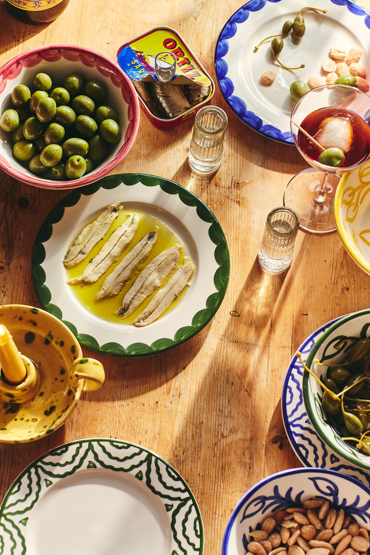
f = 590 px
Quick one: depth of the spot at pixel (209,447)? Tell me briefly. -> I'd estimate 62.9 cm.
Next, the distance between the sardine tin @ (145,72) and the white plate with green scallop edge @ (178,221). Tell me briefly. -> 18.2 cm
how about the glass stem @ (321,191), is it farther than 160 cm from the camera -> No
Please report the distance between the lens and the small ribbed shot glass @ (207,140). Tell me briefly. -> Somewhere near 67.1 cm.
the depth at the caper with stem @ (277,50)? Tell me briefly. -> The depth is 71.9 cm.
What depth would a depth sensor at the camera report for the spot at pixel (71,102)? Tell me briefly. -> I'd say 64.9 cm.
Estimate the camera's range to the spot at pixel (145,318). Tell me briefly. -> That's 64.8 cm.
